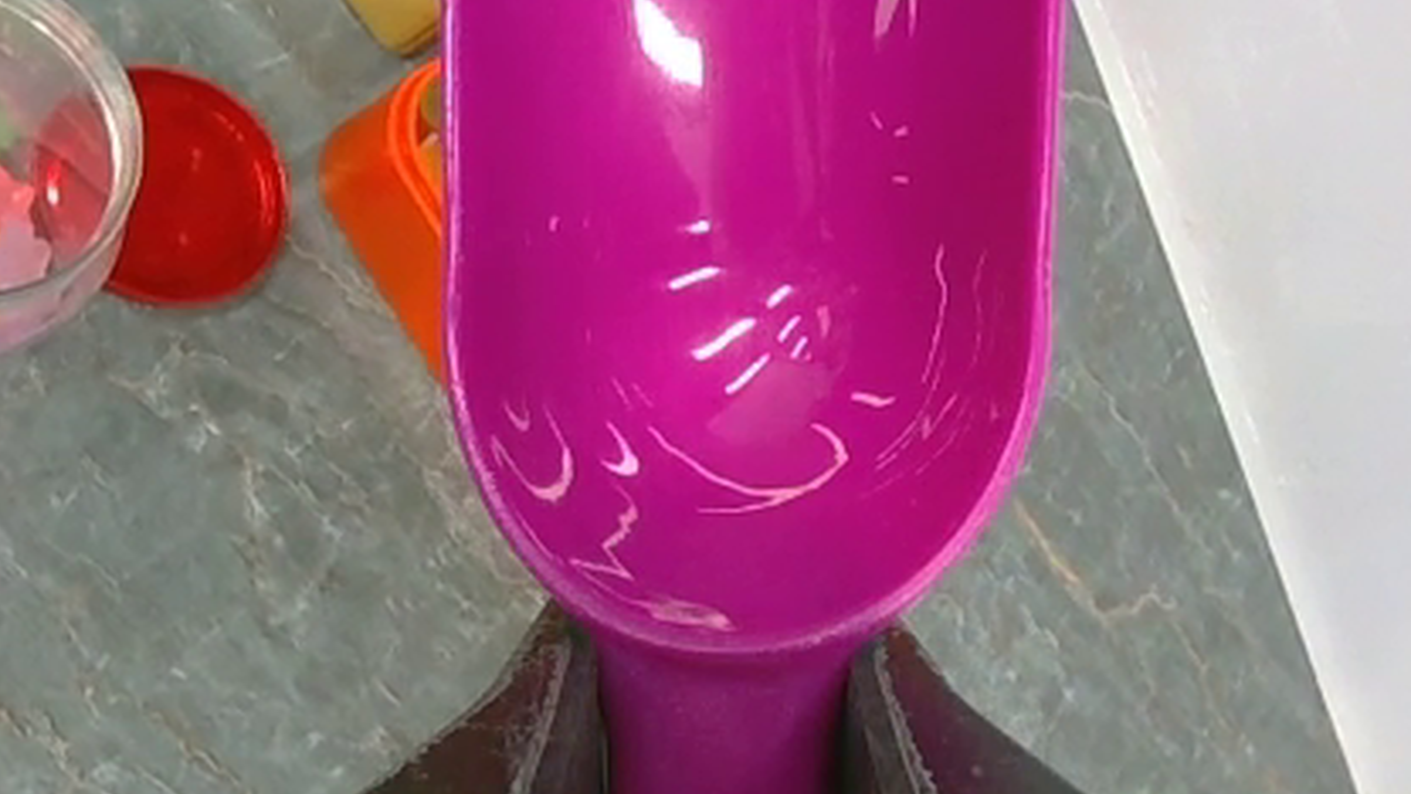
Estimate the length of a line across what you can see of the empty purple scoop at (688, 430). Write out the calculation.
Physical size ≈ 5.6 cm
Opposite edges: (459, 430), (1029, 430)
Size in the image = 1029 − 459 = 570 px
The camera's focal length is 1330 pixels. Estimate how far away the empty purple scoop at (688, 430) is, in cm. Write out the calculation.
Depth = focal length × physical size ÷ size in the image = 1330 × 5.6 ÷ 570 = 13.1 cm
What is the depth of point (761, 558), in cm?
13.0
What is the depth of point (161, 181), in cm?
36.2
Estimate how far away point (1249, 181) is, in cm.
62.8
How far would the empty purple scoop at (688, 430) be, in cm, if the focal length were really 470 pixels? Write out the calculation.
Depth = focal length × physical size ÷ size in the image = 470 × 5.6 ÷ 570 = 4.6 cm
